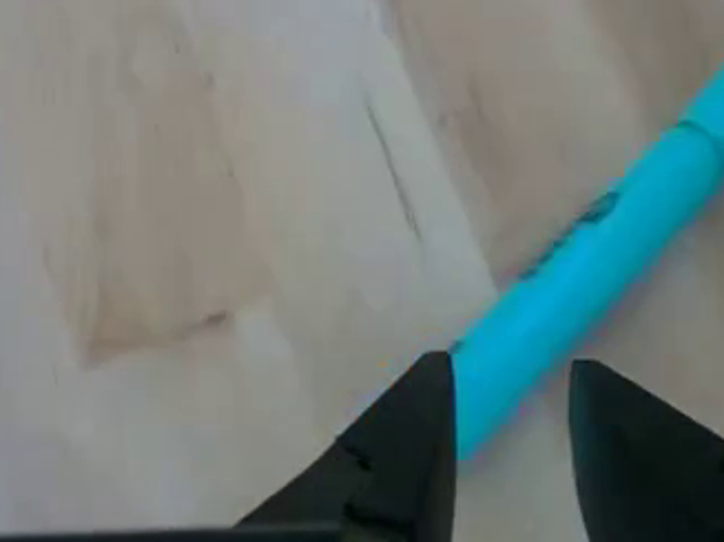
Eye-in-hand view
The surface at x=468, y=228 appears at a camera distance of 150 mm.
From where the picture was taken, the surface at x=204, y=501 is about 149 mm away.
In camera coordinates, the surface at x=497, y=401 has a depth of 129 mm.
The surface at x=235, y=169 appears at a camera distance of 158 mm.
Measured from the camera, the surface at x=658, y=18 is 150 mm away.
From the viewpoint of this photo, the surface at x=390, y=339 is 149 mm away.
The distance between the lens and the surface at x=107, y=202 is 161 mm.
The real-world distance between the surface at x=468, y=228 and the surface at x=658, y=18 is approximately 63 mm.
